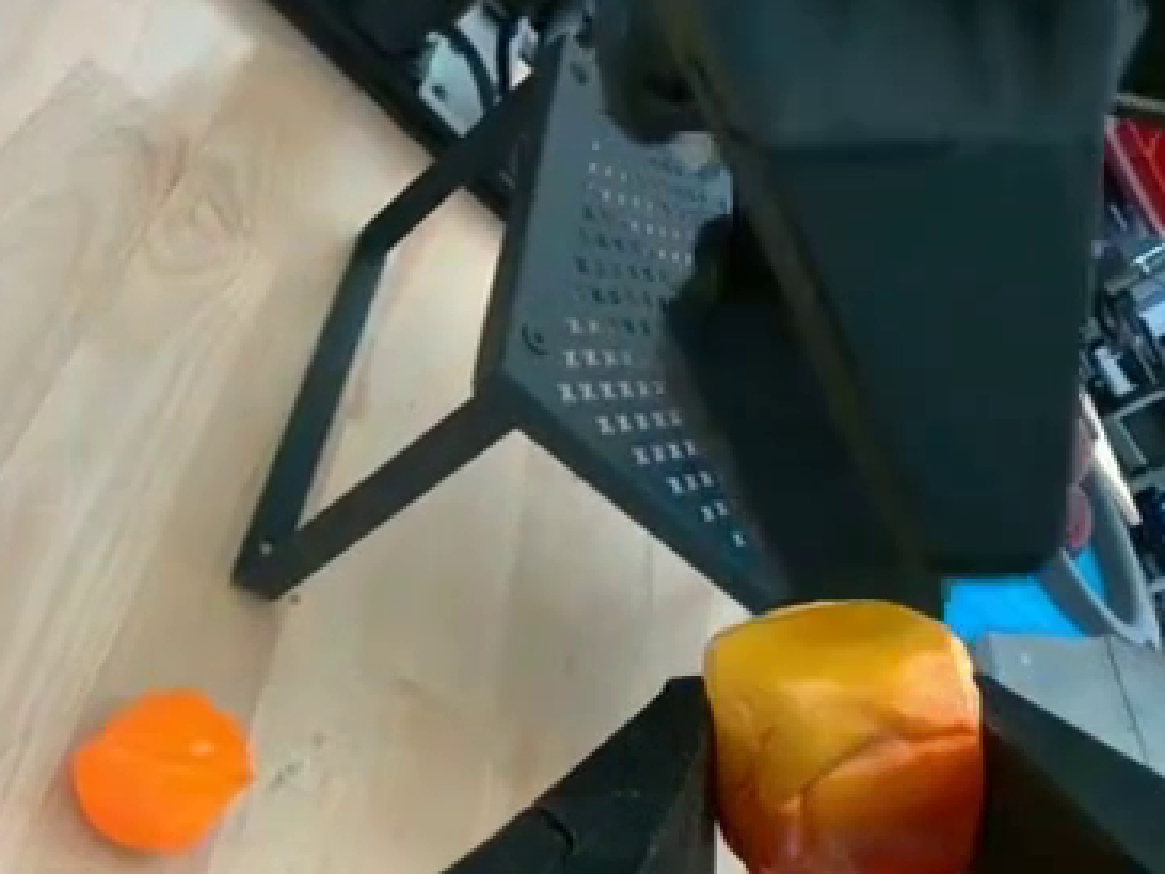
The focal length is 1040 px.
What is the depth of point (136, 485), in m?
0.325
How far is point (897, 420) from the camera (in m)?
0.085
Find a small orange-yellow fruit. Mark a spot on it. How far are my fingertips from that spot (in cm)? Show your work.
Where the fingertips would meet: pixel (824, 717), depth: about 10.9 cm
Small orange-yellow fruit: pixel (852, 757), depth: about 8.8 cm
Ahead = object depth - fingertip depth = 8.8 - 10.9 = -2.1 cm
Right of the fingertips: about 0.0 cm
Down from the fingertips: about 0.0 cm
Straight-line distance = sqrt(ahead^2 + right^2 + down^2) = sqrt((-2.1)^2 + 0.0^2 + 0.0^2) = 2.1 cm
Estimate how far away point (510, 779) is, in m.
0.404
